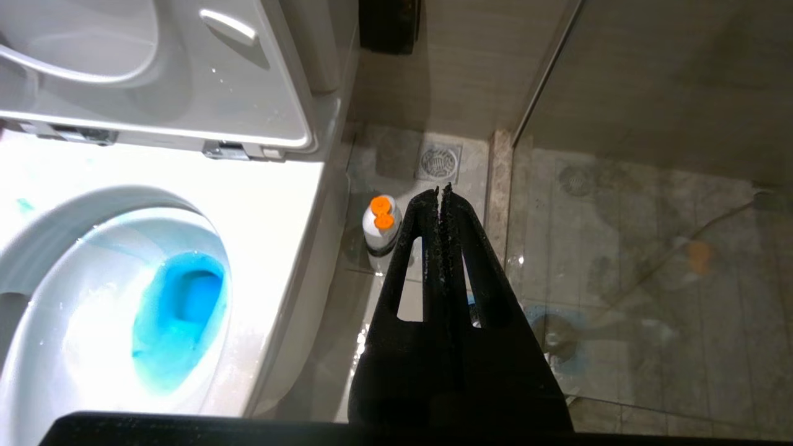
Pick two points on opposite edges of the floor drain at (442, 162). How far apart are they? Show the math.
Actual size ≈ 10.0 cm
Edges: (418, 159), (459, 165)
Apparent size = sqrt((459 - 418)^2 + (165 - 159)^2) = 41 px
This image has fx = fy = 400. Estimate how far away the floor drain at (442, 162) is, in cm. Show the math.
Distance from the camera = focal length * actual size / apparent size = 400 * 10.0 / 41 = 97.6 cm
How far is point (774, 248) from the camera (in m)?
0.867
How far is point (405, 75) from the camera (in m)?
0.810
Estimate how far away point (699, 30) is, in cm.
58.6
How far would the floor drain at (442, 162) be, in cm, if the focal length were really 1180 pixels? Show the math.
Distance from the camera = focal length * actual size / apparent size = 1180 * 10.0 / 41 = 287.8 cm
